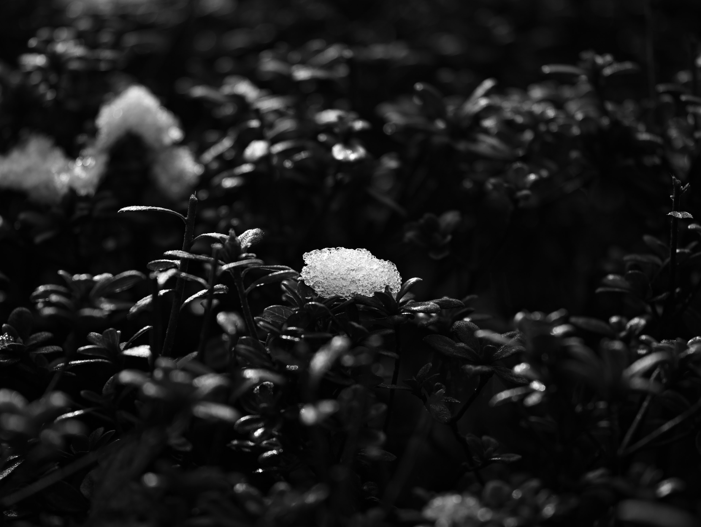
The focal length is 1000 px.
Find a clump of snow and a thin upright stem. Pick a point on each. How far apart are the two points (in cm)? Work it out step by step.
Clump of snow: pixel (348, 272), depth ≈ 31.1 cm
Thin upright stem: pixel (180, 280), depth ≈ 30.2 cm
Gap in the image plane ≈ 5.1 cm
Depth gap = 31.1 − 30.2 = 0.9 cm
Total distance = √(gap in the image plane² + depth gap²) = √(5.1² + 0.9²) = 5.2 cm
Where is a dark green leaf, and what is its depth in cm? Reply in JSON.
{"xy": [152, 210], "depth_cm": 33.3}
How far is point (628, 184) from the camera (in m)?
0.39
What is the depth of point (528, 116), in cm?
38.8
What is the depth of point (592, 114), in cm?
38.1
